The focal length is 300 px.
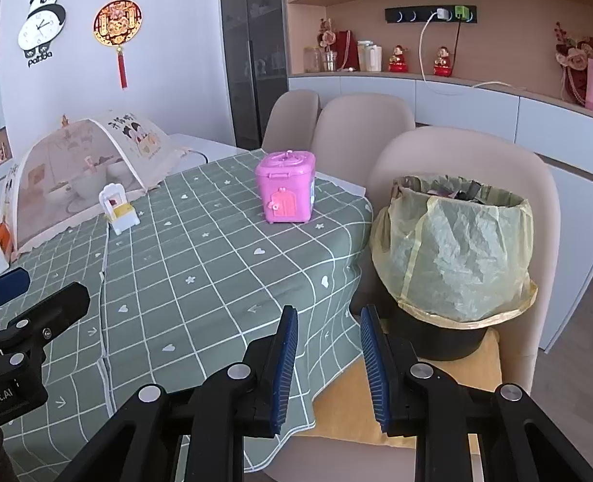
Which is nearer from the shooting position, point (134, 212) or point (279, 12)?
point (134, 212)

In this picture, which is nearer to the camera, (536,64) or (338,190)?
(338,190)

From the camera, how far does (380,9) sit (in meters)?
1.158

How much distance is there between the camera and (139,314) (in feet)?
1.040

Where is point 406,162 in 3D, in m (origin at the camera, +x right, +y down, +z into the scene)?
(0.201, -0.147, 0.516)

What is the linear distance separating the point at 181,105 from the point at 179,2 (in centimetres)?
85.3

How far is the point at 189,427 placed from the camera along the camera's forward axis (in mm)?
67

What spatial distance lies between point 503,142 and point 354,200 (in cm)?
30.6

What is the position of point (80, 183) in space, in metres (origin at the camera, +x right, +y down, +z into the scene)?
(-0.626, -0.162, 0.685)

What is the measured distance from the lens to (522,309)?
0.351m

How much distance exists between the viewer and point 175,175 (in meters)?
0.731

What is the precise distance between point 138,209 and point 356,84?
1.067 meters

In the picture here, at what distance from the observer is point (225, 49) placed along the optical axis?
1.944m

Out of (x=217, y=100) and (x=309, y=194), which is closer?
(x=309, y=194)

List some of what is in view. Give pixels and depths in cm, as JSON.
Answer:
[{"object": "yellowish bag", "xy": [463, 254], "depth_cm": 32.2}, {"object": "yellow cushion", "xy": [356, 404], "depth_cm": 44.3}, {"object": "black trash bin", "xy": [443, 337], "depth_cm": 40.3}, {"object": "beige chair", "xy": [463, 158], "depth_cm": 47.2}]

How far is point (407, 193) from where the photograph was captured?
371 millimetres

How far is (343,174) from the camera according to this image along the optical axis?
112.7cm

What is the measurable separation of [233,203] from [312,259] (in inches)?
9.26
